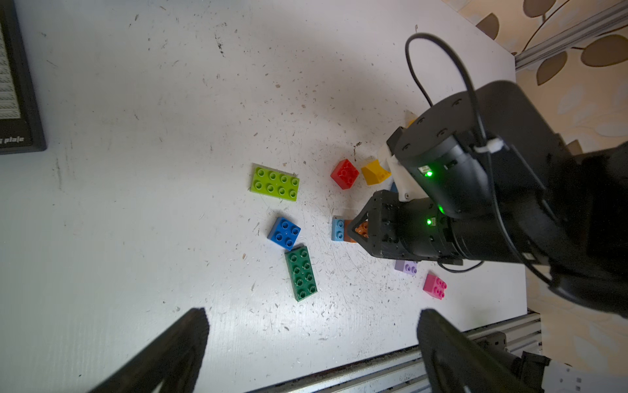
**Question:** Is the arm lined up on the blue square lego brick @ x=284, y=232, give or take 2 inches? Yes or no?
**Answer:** no

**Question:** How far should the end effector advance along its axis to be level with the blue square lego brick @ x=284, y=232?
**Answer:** 6.8 inches forward.

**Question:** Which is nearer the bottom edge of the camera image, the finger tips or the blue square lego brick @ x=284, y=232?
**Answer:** The finger tips.

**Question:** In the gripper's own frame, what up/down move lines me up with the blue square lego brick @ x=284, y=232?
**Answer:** 3.1 inches down.

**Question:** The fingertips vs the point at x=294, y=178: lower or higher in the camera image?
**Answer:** Lower.

